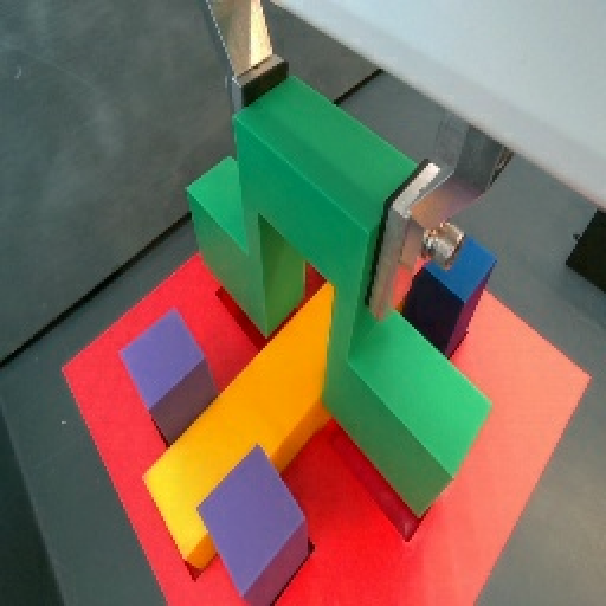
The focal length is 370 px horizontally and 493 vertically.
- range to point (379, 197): 119 mm
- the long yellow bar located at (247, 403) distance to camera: 188 mm
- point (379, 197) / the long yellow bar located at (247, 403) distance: 107 mm
